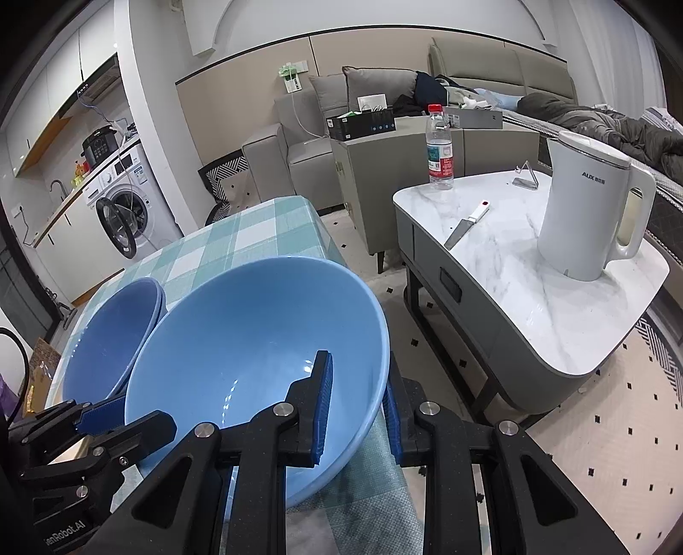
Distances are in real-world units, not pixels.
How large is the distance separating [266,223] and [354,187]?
14.24 inches

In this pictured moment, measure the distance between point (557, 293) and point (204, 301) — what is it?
0.453 m

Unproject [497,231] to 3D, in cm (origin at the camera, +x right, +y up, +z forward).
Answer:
(28.5, 12.7, 45.1)

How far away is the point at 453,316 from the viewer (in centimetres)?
50.2

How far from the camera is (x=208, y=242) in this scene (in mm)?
451

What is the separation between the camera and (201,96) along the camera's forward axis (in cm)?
125.3

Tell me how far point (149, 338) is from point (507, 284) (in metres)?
0.438

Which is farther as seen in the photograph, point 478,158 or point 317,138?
point 317,138

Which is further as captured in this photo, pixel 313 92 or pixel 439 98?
pixel 313 92

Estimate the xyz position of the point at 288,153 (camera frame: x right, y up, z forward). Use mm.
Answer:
(-374, 809, 1305)

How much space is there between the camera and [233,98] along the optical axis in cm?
134.5

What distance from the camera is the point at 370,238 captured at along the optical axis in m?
0.825

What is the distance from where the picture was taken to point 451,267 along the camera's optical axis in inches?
17.42

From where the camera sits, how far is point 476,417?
534 millimetres

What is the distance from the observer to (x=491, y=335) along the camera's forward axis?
36.9 centimetres

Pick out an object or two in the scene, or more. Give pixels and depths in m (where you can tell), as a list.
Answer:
- white kettle (593, 205)
- knife (465, 226): 0.474 m
- marble side table (533, 299): 0.321 m
- bottle (440, 150): 0.541 m

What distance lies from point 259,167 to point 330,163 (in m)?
0.354

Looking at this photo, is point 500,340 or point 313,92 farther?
point 313,92
